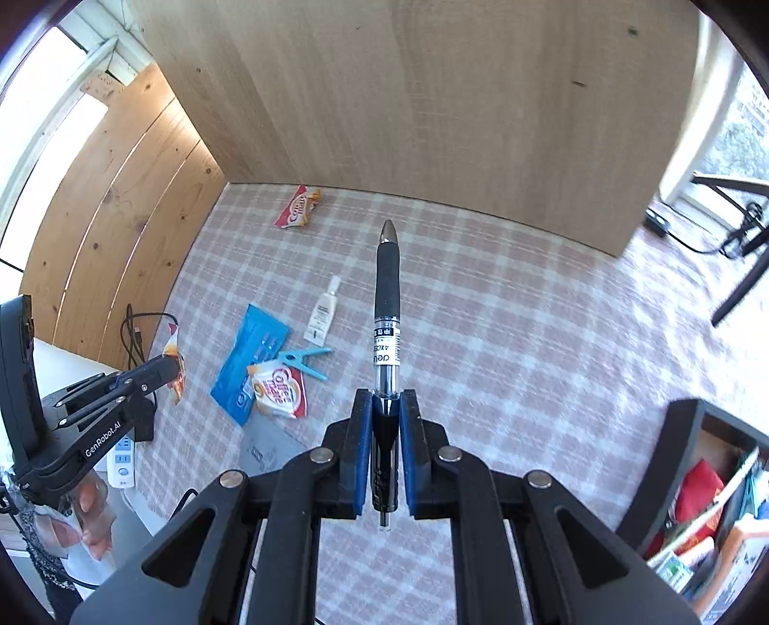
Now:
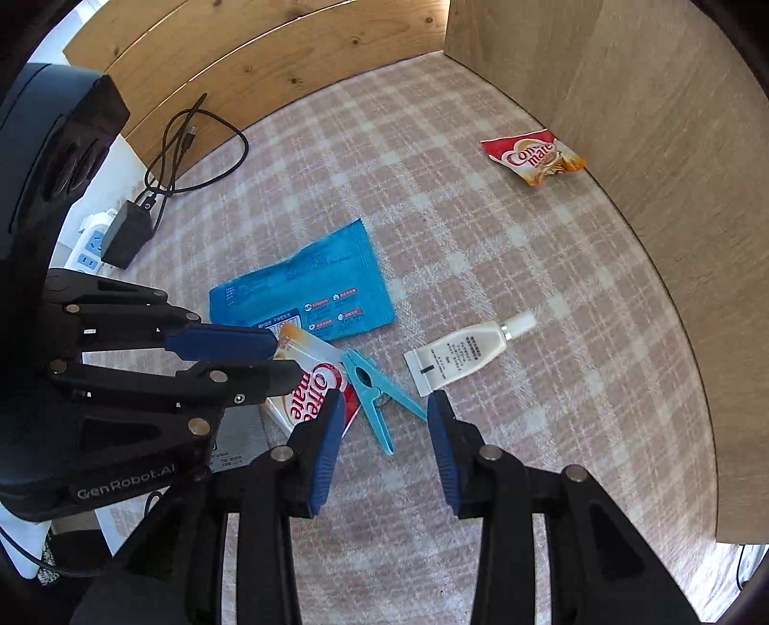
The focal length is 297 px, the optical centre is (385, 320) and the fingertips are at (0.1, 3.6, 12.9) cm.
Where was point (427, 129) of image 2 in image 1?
[249, 239]
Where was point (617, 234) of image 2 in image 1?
[361, 202]
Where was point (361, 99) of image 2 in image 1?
[210, 248]
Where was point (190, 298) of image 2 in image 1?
[203, 407]
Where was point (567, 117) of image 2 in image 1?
[300, 167]
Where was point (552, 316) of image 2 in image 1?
[350, 267]
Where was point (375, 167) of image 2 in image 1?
[240, 277]
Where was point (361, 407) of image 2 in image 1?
[301, 371]
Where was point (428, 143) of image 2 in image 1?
[254, 246]
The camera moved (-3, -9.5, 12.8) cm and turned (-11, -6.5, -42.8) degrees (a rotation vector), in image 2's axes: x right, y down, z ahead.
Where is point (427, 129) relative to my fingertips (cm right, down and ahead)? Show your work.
Same point in image 1: (249, 239)
Lens distortion: too large to triangulate
Depth ≈ 18.2 cm
Right of the camera ≈ 3.0 cm
Down from the camera ≈ -14.0 cm
From the fingertips = (right, down, depth) − fingertips = (3.0, -14.0, 18.2) − (0.1, 3.6, 12.9) = (2.9, -17.6, 5.3) cm
Is that point where the fingertips would close? no
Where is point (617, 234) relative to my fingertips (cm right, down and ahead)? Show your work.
Same point in image 1: (361, 202)
Lens distortion: too large to triangulate
Depth ≈ 13.9 cm
Right of the camera ≈ 14.7 cm
Down from the camera ≈ -5.4 cm
From the fingertips = (right, down, depth) − fingertips = (14.7, -5.4, 13.9) − (0.1, 3.6, 12.9) = (14.6, -9.0, 1.0) cm
Is that point where the fingertips would close? no
